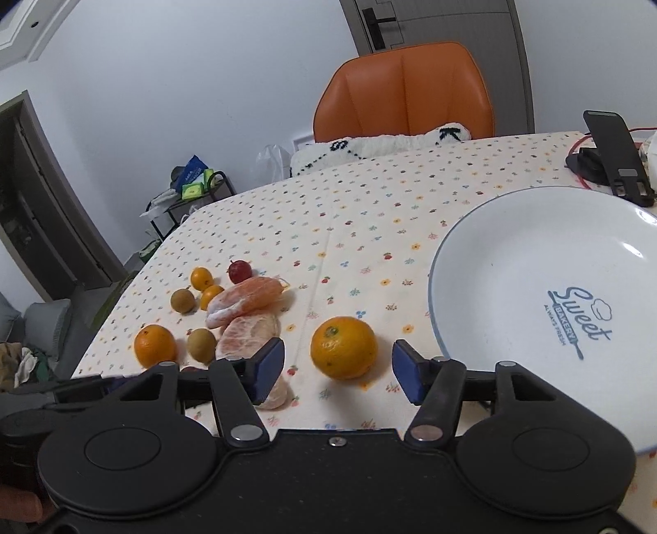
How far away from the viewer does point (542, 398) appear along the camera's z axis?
66mm

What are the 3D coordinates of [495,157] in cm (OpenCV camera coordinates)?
(20.4, -15.0, 34.4)

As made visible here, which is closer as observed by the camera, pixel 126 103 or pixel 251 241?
pixel 251 241

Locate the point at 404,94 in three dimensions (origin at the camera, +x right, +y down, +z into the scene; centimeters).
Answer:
(16.6, -44.5, 66.6)

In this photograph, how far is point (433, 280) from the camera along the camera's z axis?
16.9 cm

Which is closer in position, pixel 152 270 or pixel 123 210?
pixel 152 270

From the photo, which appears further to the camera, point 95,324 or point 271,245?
point 95,324

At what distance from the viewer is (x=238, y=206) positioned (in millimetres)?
472

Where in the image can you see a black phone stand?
(612,152)

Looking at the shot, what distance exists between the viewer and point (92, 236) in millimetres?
2018

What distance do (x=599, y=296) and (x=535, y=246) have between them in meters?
0.064

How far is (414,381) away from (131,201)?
2.665 metres

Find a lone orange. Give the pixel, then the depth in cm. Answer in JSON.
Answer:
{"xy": [344, 347], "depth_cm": 16.8}

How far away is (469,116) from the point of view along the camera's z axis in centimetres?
53.8

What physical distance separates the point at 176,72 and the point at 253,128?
65.5 centimetres

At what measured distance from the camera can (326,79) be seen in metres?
1.382

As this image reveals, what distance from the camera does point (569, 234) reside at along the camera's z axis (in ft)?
0.612

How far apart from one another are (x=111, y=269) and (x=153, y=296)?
263.0 centimetres

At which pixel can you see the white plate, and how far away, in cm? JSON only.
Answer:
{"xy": [534, 230], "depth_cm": 19.9}

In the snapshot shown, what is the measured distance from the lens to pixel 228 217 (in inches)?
17.83
